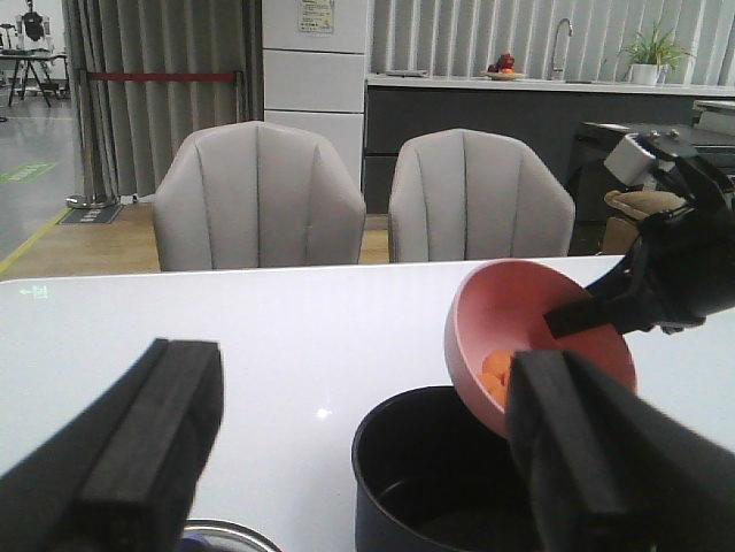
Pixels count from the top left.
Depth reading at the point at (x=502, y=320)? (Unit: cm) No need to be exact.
41 cm from the camera.

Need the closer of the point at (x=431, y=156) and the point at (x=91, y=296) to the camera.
The point at (x=91, y=296) is in front.

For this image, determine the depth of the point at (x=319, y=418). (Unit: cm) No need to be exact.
About 56 cm from the camera.

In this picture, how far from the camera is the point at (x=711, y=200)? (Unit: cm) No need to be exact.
It's about 34 cm away.

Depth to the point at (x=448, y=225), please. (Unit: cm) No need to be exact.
Close to 142 cm.

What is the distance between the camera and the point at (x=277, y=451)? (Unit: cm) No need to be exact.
The depth is 51 cm.

